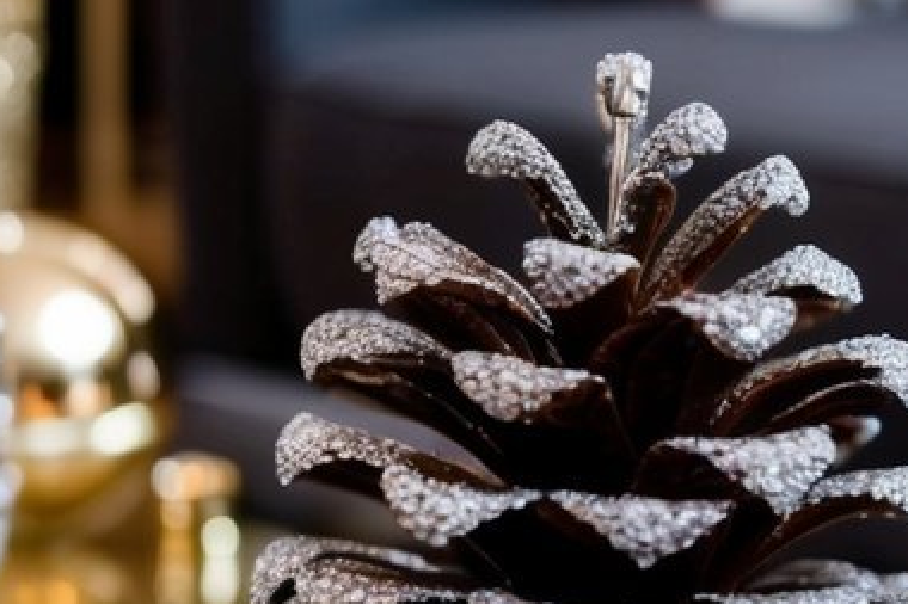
Which one is closer up, the gold candle holder seen at (197,535) or the glittery pinecone seen at (603,576)?
1: the glittery pinecone
2: the gold candle holder
1
real length of the gold ornament ball seen at (72,361)?
1: 34 mm
2: 62 mm
2
Range to the gold ornament ball seen at (72,361)?
1: 1426 mm
2: 1007 mm
2
